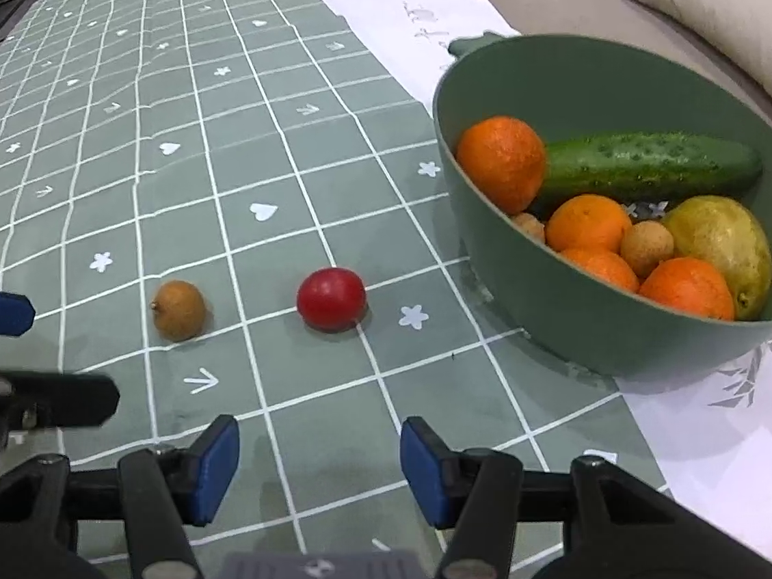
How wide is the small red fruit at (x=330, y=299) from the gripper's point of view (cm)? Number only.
3
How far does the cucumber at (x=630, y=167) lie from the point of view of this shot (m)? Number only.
0.21
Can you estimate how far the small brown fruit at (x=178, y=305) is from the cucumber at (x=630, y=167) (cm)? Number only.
22
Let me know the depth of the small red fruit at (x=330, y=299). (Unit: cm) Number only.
22
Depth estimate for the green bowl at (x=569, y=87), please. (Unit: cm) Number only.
24
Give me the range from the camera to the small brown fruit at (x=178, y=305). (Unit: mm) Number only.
223
